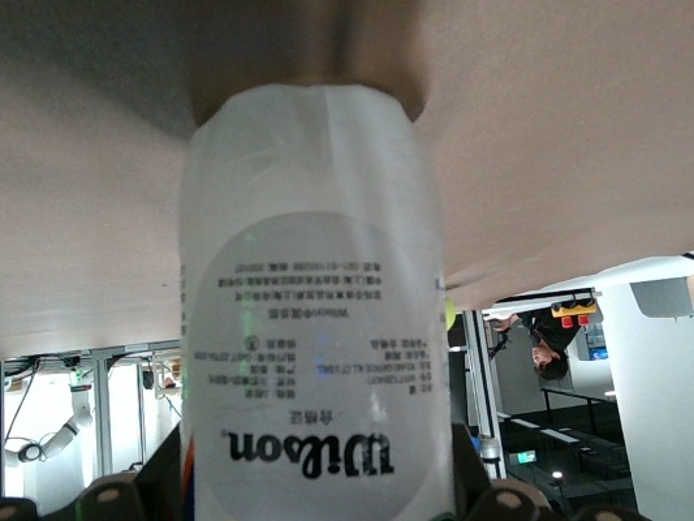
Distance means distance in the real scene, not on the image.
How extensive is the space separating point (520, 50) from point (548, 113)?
1.68 inches

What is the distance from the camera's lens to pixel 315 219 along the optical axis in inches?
4.15

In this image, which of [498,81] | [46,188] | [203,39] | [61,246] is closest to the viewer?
[203,39]

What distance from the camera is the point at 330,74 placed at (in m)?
0.11

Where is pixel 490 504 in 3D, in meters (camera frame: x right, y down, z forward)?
(0.031, 0.053, 0.108)

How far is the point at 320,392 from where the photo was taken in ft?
0.33

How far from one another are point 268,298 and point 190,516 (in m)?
0.05

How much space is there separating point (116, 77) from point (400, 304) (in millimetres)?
76

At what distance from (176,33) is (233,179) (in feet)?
0.10

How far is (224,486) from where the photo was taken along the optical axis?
0.333 feet

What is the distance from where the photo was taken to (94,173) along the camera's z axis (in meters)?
0.15

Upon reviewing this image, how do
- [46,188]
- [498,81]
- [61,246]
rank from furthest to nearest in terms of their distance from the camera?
[61,246] → [46,188] → [498,81]

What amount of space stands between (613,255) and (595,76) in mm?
496

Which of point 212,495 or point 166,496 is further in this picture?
point 166,496

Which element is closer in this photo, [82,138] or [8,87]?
[8,87]

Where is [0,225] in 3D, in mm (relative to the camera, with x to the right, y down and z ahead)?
(-132, -13, 193)

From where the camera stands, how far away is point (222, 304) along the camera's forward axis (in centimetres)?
10.8

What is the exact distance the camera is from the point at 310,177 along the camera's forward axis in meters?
0.11

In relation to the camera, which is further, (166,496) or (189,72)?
(166,496)

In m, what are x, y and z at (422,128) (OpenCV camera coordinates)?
(0.022, -0.039, 0.150)

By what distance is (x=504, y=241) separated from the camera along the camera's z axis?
0.37 metres

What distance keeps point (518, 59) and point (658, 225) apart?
13.32 inches

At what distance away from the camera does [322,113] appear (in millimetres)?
110
